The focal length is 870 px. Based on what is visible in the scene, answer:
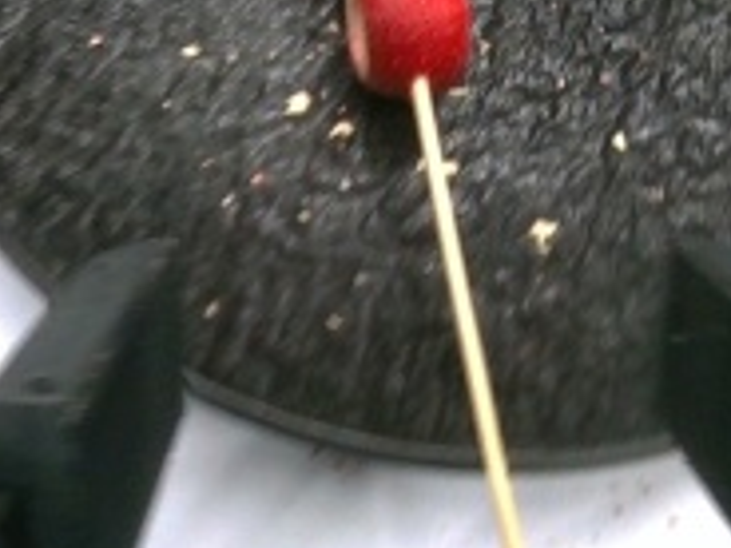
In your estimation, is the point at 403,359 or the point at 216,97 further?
the point at 216,97

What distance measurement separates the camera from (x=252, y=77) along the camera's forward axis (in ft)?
0.526

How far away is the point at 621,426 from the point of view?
131mm

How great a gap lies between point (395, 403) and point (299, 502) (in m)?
0.027

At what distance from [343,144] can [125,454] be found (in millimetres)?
90

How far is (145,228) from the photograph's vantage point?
5.45 inches

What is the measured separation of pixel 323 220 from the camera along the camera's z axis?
0.149m

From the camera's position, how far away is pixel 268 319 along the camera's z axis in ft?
0.442

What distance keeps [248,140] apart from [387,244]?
0.103ft

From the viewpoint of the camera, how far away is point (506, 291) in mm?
147

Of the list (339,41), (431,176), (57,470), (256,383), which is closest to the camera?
(57,470)

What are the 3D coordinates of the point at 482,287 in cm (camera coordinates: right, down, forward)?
(2.0, 0.2, 14.7)

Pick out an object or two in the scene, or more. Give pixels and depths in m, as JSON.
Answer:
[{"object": "skewer", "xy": [470, 371], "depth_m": 0.129}]

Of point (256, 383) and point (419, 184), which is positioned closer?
point (256, 383)

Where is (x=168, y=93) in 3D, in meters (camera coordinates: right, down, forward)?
(-0.036, -0.033, 0.155)

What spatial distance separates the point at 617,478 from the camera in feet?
0.497

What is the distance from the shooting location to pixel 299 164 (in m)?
0.154

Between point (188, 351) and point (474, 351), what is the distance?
42 millimetres
